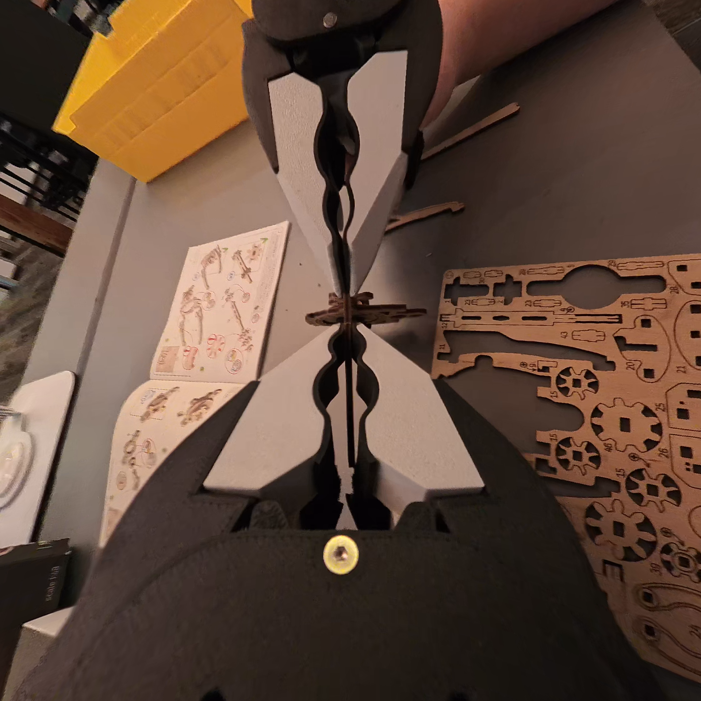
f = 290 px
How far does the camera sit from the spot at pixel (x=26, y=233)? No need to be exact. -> The spot at pixel (x=26, y=233) sits about 219 cm away.
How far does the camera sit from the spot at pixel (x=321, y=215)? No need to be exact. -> The spot at pixel (x=321, y=215) sits about 13 cm away.
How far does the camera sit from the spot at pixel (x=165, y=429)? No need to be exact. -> The spot at pixel (x=165, y=429) sits about 24 cm away.
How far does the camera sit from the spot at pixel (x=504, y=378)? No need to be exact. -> The spot at pixel (x=504, y=378) sits about 16 cm away.
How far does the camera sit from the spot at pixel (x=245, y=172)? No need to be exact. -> The spot at pixel (x=245, y=172) sits about 34 cm away.
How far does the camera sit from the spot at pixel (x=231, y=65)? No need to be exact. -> The spot at pixel (x=231, y=65) sits about 32 cm away.
